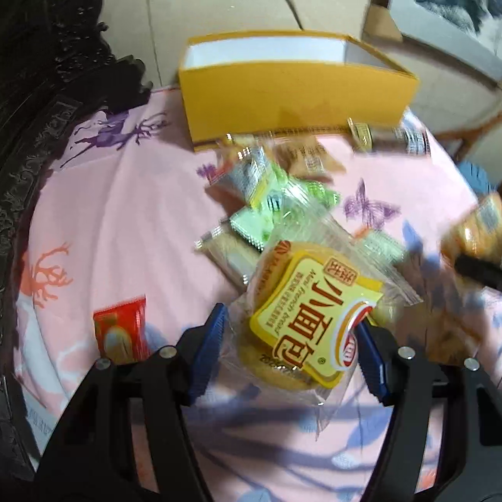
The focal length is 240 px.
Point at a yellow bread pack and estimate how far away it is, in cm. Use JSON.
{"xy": [311, 295], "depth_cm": 8.9}
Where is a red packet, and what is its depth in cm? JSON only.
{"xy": [120, 324], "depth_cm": 15.9}
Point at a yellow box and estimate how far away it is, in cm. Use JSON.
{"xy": [242, 82], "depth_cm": 21.6}
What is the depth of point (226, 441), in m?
0.143
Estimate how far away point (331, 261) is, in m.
0.097
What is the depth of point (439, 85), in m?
0.531
